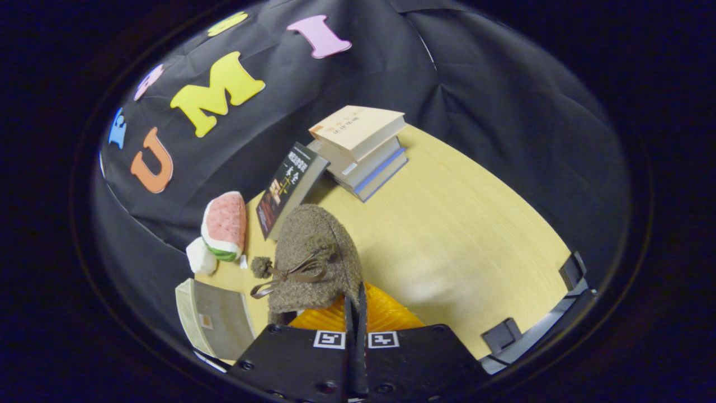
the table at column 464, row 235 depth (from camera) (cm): 27
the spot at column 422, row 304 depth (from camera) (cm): 22
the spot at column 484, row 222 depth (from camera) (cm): 27
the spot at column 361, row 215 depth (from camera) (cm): 40
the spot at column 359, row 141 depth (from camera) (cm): 35
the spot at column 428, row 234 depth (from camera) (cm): 30
